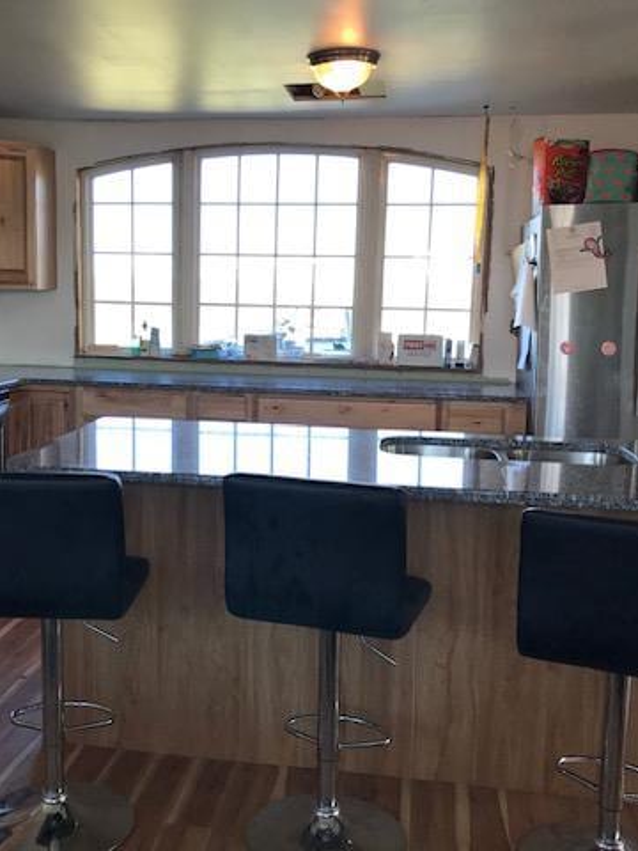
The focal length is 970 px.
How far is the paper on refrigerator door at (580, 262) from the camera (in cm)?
417.6
